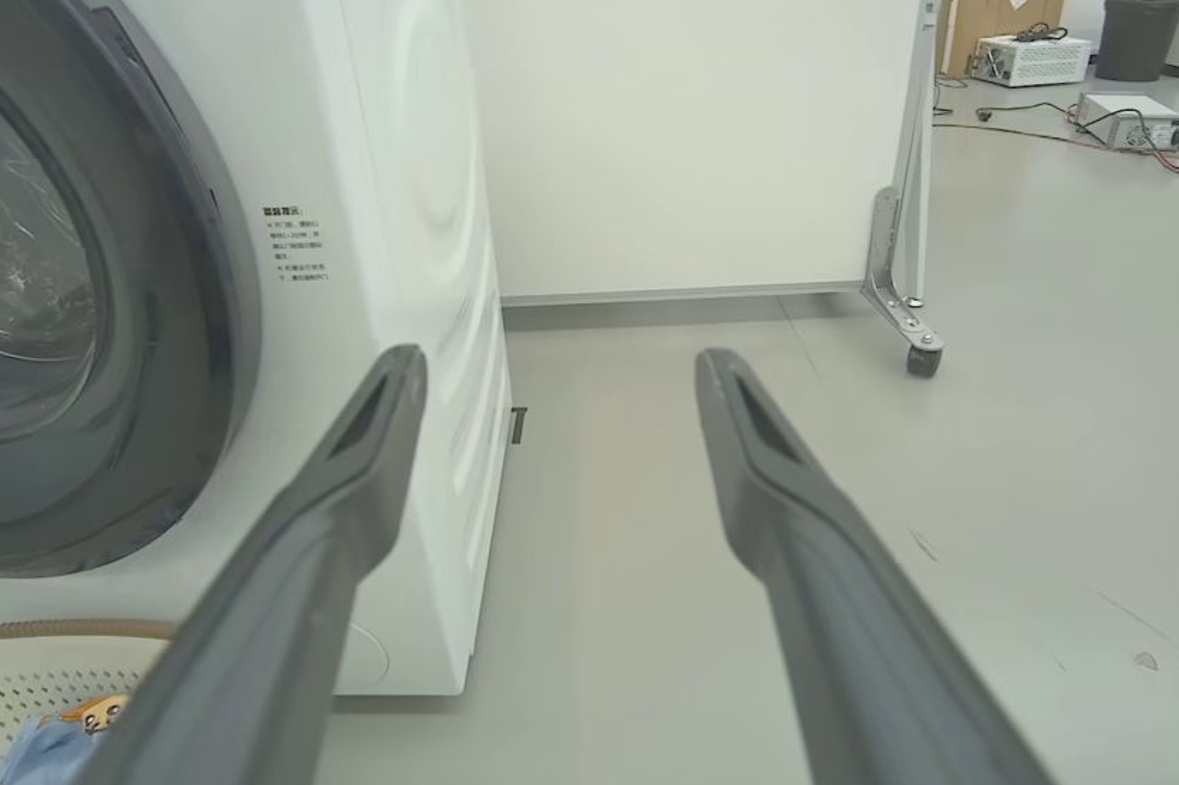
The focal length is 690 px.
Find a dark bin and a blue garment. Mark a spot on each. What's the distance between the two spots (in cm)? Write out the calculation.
Dark bin: pixel (1137, 14), depth ≈ 240.1 cm
Blue garment: pixel (51, 749), depth ≈ 47.4 cm
Offset in the image plane ≈ 286.4 cm
Depth offset = 240.1 − 47.4 = 192.7 cm
Distance = √(offset in the image plane² + depth offset²) = √(286.4² + 192.7²) = 345.2 cm
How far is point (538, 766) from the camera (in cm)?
53.7
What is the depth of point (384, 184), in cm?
42.0
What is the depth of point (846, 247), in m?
1.042
